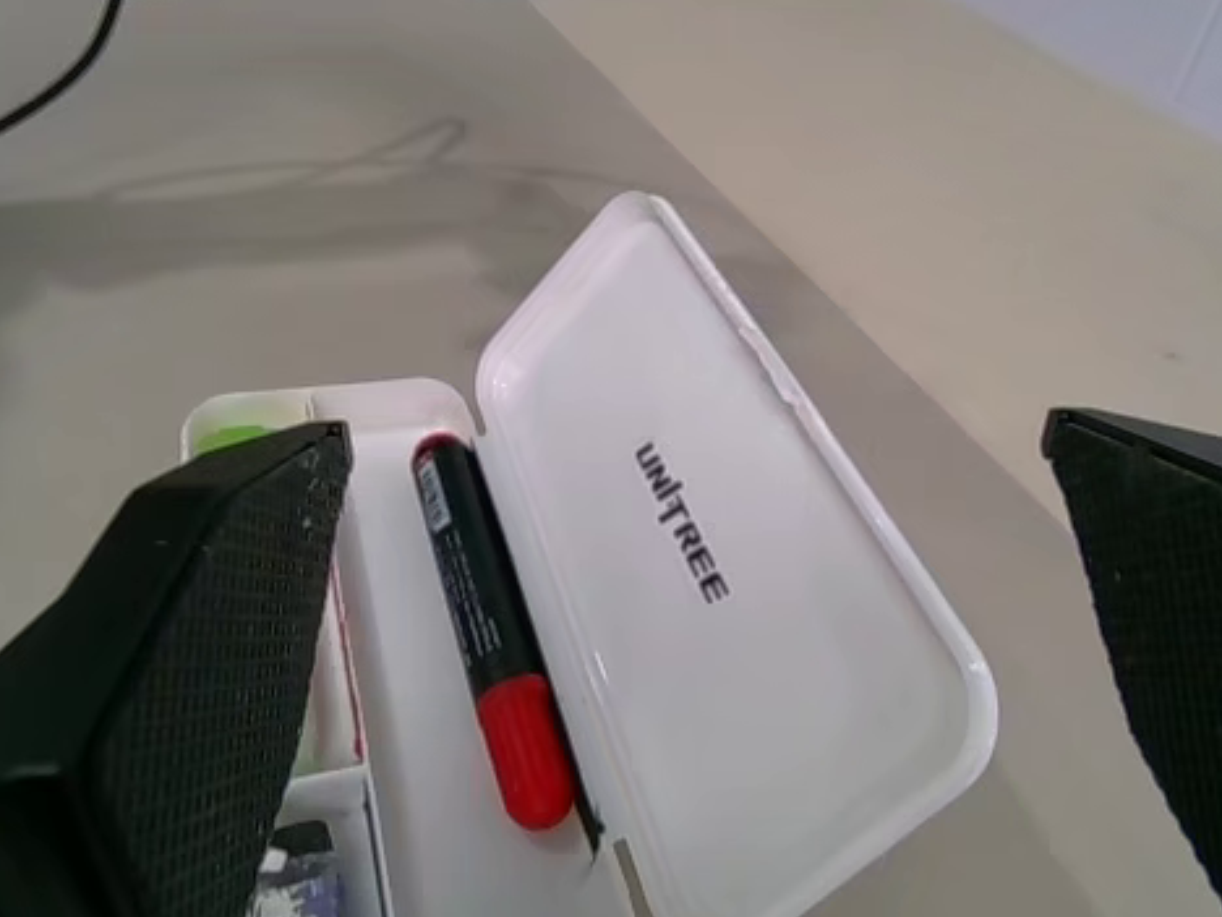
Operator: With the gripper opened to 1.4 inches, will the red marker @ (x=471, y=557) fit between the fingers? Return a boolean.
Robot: True
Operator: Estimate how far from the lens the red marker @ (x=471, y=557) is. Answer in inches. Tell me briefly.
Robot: The camera is 10.8 inches from the red marker @ (x=471, y=557).
